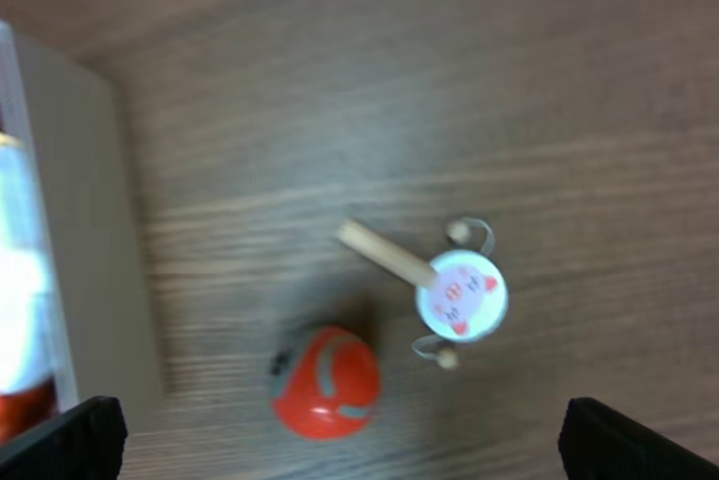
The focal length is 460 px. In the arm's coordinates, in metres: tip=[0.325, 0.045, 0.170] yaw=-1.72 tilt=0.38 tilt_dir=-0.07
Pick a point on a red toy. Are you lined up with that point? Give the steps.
Red toy: at (328, 375)
Where the gripper would land: (345, 298)
Offset right in the picture ≈ -0.007 m
Offset up in the picture ≈ -0.027 m
Picture right, in the arm's axes = (cos(yaw), sin(yaw)) = (cos(-1.72), sin(-1.72)) = (-0.149, -0.989)
Picture up, in the arm's axes = (-sin(yaw), cos(yaw)) = (0.989, -0.149)
Move = offset right × picture right + offset up × picture up = -0.007 × (-0.149, -0.989) + (-0.027) × (0.989, -0.149) = (-0.026, 0.011) m
Target = tip + move = (0.325, 0.045) + (-0.026, 0.011) = (0.299, 0.056) m
Distance to move = √((-0.026)² + 0.011²) = 0.028 m
Lined up (within 0.02 m)? 0.028 ≥ 0.02, so no
